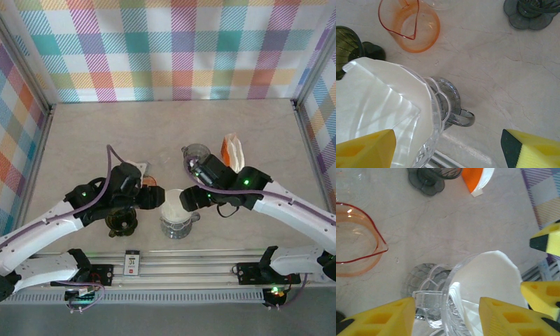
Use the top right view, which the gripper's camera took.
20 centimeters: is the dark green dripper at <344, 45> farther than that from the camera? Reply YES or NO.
YES
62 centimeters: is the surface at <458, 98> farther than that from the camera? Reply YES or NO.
NO
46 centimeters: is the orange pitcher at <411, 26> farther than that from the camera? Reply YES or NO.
NO
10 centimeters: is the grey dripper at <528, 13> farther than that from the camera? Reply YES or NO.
YES
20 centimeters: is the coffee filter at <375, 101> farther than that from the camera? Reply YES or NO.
NO
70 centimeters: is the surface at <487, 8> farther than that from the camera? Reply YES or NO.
NO
